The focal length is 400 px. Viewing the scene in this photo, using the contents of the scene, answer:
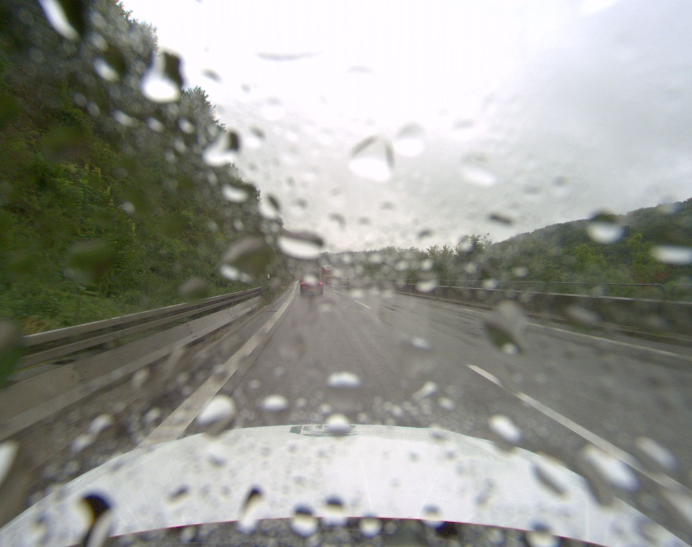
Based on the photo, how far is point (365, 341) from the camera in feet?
30.5

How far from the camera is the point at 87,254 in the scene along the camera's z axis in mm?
10461

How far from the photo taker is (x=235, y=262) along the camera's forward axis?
76.8 ft

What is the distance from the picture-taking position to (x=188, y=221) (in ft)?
74.9

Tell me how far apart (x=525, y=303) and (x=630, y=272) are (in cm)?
1370

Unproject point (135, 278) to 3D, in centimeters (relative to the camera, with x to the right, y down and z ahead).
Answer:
(-681, 15, 1249)

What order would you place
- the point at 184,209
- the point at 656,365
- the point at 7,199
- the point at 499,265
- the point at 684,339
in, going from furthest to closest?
the point at 499,265, the point at 184,209, the point at 7,199, the point at 684,339, the point at 656,365

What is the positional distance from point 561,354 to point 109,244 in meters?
11.2

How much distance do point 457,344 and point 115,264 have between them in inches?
352

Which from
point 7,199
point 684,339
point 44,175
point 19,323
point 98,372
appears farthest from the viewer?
point 44,175

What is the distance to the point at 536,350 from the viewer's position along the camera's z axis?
27.2 feet

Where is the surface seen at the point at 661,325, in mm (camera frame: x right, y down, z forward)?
(7399, 1219, 10154)

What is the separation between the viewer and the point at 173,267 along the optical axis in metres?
17.4

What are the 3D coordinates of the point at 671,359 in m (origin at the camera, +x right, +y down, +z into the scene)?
(5.59, 1.47, 7.44)

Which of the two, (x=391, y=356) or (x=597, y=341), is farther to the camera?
(x=597, y=341)

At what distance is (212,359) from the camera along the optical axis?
7307 mm

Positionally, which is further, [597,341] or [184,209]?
[184,209]

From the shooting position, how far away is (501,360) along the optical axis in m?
7.42

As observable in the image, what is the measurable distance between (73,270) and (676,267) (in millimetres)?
30426

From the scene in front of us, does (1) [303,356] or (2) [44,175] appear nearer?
(1) [303,356]

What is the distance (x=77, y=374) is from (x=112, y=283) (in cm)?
660

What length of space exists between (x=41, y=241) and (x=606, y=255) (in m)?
28.2

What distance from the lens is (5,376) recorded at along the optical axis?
3.66 m
